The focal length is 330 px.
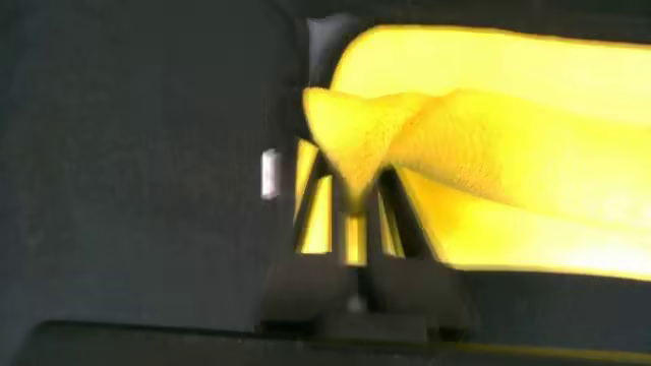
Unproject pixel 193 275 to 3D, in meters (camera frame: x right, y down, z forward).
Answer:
(-0.075, 0.056, 0.195)

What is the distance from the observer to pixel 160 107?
0.18 meters

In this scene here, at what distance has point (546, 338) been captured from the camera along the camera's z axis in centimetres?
21.0

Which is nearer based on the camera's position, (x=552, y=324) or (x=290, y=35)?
(x=290, y=35)

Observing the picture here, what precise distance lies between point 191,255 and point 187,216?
2.4 cm

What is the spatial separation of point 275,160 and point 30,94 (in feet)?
0.45

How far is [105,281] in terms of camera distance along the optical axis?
194mm

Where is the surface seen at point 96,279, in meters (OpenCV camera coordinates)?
(-0.133, 0.058, 0.194)

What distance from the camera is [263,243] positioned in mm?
193

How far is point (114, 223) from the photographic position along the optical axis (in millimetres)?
189

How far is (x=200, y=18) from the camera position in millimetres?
171

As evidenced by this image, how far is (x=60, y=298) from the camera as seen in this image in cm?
19.5

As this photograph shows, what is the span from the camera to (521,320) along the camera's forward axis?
207 millimetres

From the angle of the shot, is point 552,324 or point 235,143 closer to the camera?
point 235,143

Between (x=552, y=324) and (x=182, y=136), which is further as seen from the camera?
(x=552, y=324)

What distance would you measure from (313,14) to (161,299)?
0.18 m

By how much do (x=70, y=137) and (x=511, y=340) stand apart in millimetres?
291

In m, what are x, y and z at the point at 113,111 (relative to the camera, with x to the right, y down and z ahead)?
(-0.112, -0.038, 0.178)

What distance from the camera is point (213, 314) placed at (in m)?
0.20

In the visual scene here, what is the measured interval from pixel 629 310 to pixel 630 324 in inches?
0.40

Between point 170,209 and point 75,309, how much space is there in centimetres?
8.8
